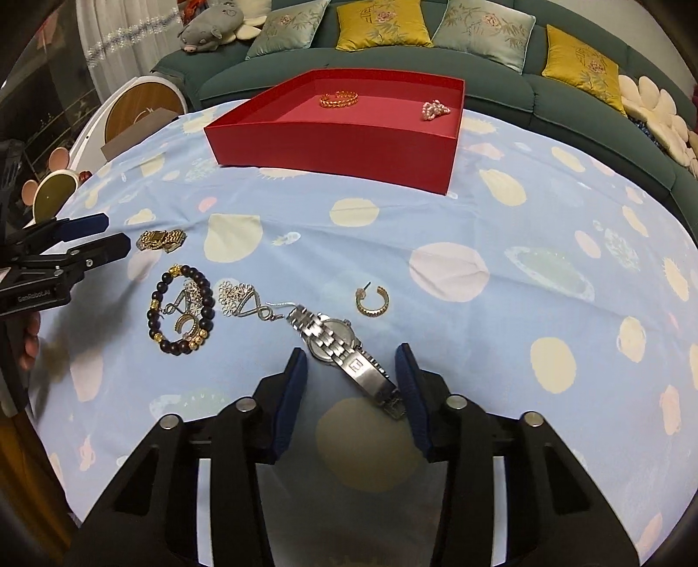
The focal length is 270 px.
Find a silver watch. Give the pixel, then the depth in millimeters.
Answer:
[345, 353], 119 millimeters

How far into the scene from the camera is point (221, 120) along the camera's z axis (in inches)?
8.85

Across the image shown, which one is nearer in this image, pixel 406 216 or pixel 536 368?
pixel 536 368

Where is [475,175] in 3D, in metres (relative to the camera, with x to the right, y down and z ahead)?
(0.109, -0.092, 0.200)

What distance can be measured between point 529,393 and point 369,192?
16.9cm

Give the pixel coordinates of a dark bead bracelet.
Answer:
[181, 310]

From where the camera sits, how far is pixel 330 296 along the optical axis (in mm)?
145

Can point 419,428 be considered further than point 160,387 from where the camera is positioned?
No

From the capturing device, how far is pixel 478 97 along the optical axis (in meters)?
0.591

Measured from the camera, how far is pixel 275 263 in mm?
162

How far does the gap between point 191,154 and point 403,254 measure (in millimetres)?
325

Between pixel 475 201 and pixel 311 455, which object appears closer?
pixel 311 455

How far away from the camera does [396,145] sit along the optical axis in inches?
6.58

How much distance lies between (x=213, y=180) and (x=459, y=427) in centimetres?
28.1

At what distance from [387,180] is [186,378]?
193 mm

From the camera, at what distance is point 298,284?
152mm

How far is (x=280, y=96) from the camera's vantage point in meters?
0.293

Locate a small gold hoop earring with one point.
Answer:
[373,301]

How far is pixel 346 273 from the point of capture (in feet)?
0.501

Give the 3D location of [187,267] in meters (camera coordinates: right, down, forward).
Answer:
(-0.116, -0.011, 0.167)

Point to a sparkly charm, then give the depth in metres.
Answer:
(244, 301), 0.148 metres
